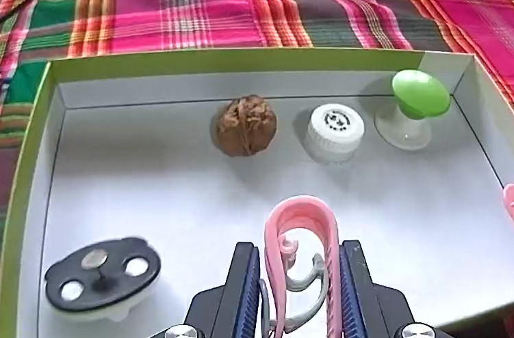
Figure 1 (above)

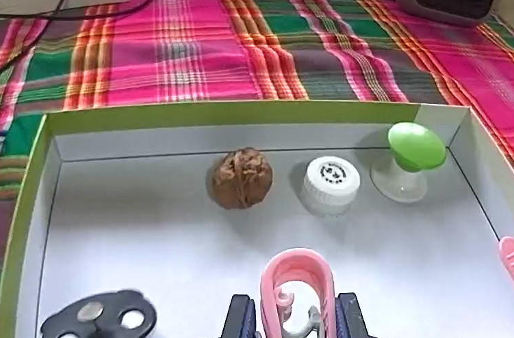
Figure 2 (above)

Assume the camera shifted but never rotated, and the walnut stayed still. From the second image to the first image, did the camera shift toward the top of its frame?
no

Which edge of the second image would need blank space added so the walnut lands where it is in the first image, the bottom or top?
bottom

